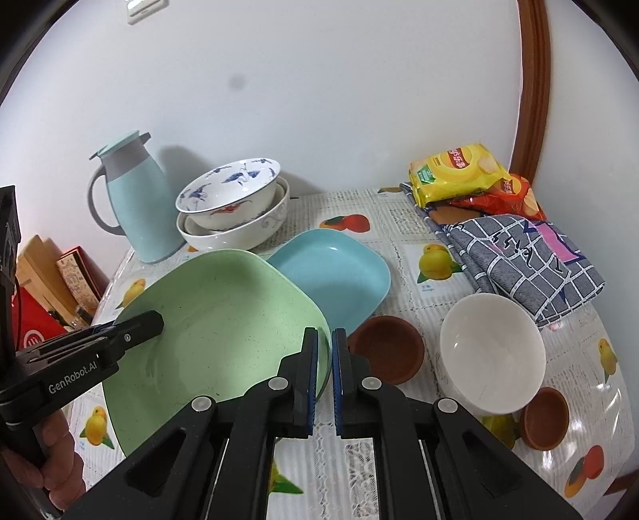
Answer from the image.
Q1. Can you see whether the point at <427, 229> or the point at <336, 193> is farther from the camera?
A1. the point at <336, 193>

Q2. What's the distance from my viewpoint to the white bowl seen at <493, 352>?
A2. 21.6 centimetres

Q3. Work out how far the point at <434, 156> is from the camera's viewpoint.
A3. 38.5 centimetres

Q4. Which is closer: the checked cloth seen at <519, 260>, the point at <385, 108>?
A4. the checked cloth seen at <519, 260>

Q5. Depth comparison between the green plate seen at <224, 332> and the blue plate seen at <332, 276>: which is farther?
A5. the blue plate

